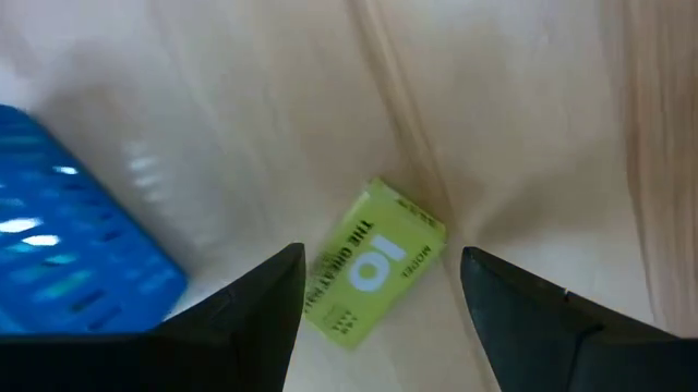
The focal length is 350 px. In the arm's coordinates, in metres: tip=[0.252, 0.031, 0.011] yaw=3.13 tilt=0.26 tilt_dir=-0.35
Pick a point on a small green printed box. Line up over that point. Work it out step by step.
Small green printed box: at (384, 245)
Where the gripper would land: (387, 254)
Offset right in the image ≈ -0.001 m
Offset up in the image ≈ 0.004 m
Image right, in the arm's axes = (cos(yaw), sin(yaw)) = (cos(3.13), sin(3.13)) = (-1.000, 0.012)
Image up, in the arm's axes = (-sin(yaw), cos(yaw)) = (-0.012, -1.000)
Move = offset right × image right + offset up × image up = -0.001 × (-1.000, 0.012) + 0.004 × (-0.012, -1.000) = (0.001, -0.004) m
Target = tip + move = (0.252, 0.031) + (0.001, -0.004) = (0.253, 0.027) m
Length of the move = √(0.001² + (-0.004)²) = 0.004 m
Lined up to begin with (within 0.02 m)? 0.004 < 0.02, so yes
